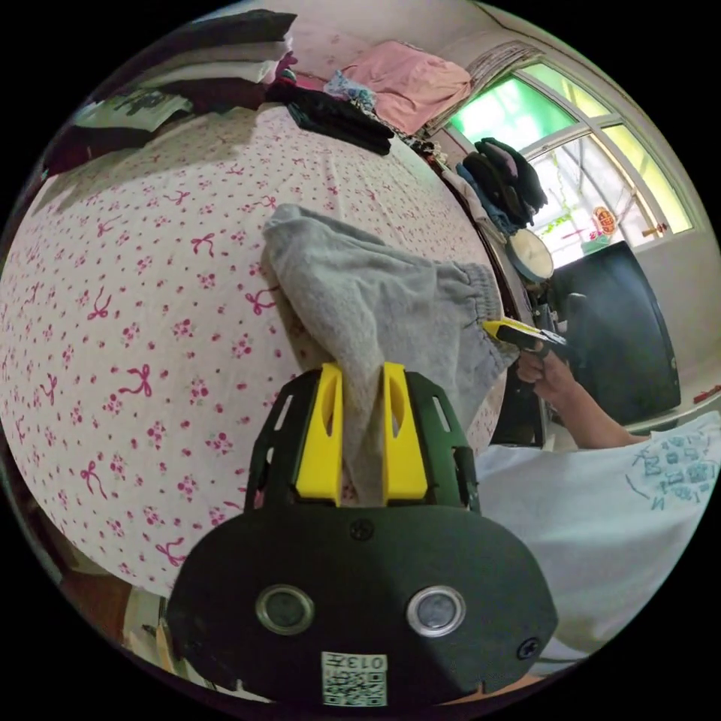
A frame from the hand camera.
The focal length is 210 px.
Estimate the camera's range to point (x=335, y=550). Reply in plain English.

The z-distance from the camera to point (x=335, y=550) is 41 mm.

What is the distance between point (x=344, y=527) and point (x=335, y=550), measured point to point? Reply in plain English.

The real-world distance between point (x=344, y=527) and point (x=335, y=550) is approximately 7 mm.

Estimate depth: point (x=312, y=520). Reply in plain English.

In camera coordinates, point (x=312, y=520) has a depth of 47 mm.

